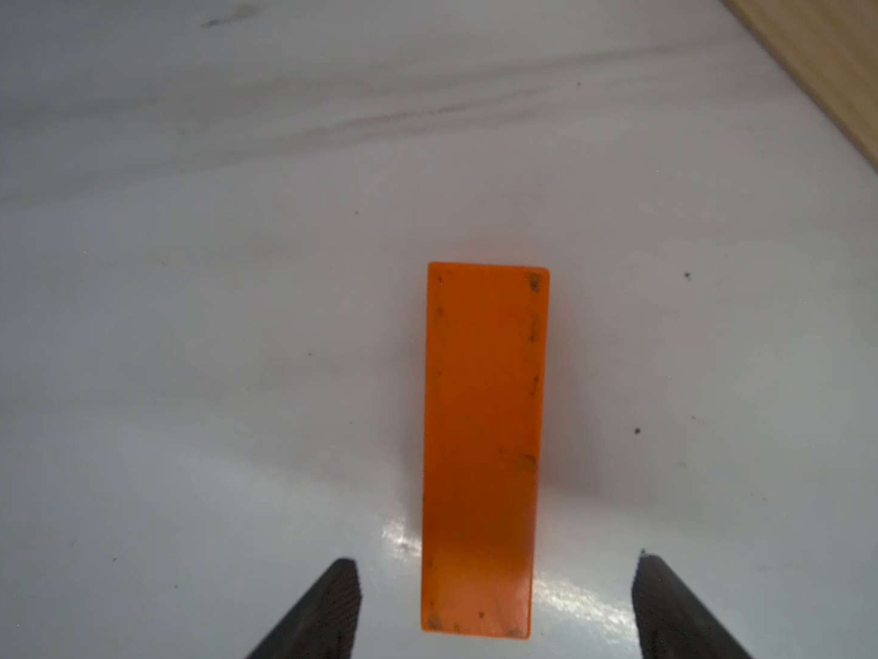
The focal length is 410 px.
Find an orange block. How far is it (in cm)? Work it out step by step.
Pixel: (486, 302)
Opposite edges: (469, 634), (489, 266)
Span in the image = sqrt((489 - 469)^2 + (634 - 266)^2) = 369 px
Physical span: about 8.8 cm
Depth = focal length * physical span / span in the image = 410 * 8.8 / 369 = 9.8 cm
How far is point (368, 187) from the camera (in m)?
0.109
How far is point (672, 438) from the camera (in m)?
0.111
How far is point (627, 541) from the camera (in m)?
0.115
